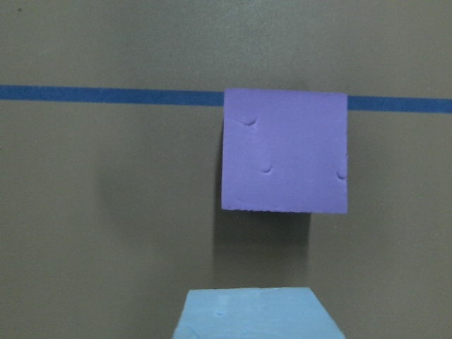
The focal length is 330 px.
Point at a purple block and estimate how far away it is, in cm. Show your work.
Location: (284, 137)
Endpoints: (223, 149), (346, 152)
Size in pixels = √((346 − 223)² + (152 − 149)²) = 123 px
Physical size ≈ 6.0 cm
Distance from the camera = focal length × physical size ÷ size in pixels = 330 × 6.0 ÷ 123 = 16.1 cm
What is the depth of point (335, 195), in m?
0.16
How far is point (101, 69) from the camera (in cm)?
21.8
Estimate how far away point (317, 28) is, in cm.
22.2
